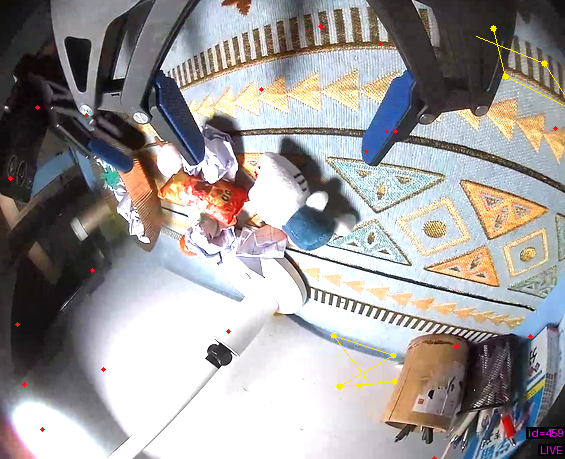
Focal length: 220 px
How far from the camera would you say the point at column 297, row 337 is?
32.0 centimetres.

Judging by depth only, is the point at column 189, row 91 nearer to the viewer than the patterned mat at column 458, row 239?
No.

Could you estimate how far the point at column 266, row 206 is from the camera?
16.2 centimetres.

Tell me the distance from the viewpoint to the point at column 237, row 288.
35.6 centimetres.

